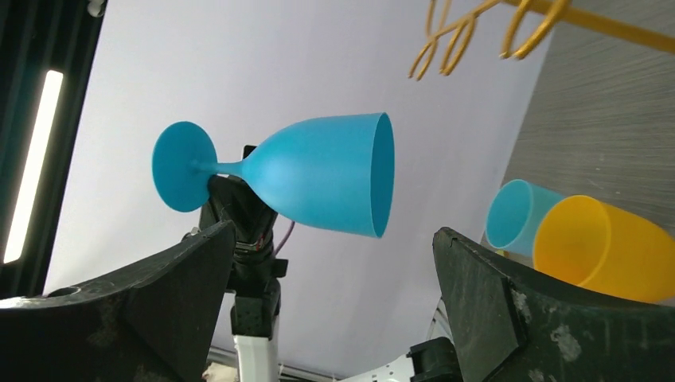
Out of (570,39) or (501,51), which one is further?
(501,51)

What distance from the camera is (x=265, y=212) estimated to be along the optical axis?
384 millimetres

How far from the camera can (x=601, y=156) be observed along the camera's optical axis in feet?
1.624

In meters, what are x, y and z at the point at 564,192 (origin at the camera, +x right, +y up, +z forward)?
(0.360, -0.001, 0.545)

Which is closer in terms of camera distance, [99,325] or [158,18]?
[99,325]

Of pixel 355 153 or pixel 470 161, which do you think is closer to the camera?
pixel 355 153

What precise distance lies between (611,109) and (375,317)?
63.9 centimetres

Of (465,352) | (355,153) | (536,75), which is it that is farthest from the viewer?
(536,75)

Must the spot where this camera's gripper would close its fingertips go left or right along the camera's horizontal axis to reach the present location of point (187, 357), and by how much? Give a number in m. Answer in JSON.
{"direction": "left", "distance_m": 0.043}

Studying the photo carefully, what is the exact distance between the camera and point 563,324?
0.206 ft

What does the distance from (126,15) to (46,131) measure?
1.766 metres

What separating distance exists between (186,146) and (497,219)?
0.357 meters

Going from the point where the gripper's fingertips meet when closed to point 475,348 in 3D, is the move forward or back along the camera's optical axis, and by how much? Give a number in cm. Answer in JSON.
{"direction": "back", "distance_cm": 4.7}

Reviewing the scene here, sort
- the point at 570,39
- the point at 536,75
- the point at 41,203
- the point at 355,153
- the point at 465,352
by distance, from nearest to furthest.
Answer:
the point at 465,352, the point at 355,153, the point at 570,39, the point at 536,75, the point at 41,203

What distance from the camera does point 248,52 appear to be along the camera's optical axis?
2.487ft

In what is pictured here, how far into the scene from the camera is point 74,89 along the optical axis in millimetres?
2077

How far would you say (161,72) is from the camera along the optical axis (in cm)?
75.1

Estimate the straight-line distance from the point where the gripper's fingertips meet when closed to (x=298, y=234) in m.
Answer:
0.677

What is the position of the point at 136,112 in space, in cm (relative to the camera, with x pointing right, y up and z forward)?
(-45.1, 17.6, 75.8)

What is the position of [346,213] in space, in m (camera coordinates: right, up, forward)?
(0.004, -0.013, 0.209)

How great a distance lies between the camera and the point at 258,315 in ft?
1.522

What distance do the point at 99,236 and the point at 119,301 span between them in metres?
0.880

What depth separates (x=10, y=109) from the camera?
1.739m

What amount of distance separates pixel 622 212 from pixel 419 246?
0.578 meters

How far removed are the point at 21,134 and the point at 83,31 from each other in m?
0.688

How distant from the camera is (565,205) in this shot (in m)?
0.313

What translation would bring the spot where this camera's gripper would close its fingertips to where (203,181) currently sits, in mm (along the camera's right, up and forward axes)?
(-113, 26, 142)
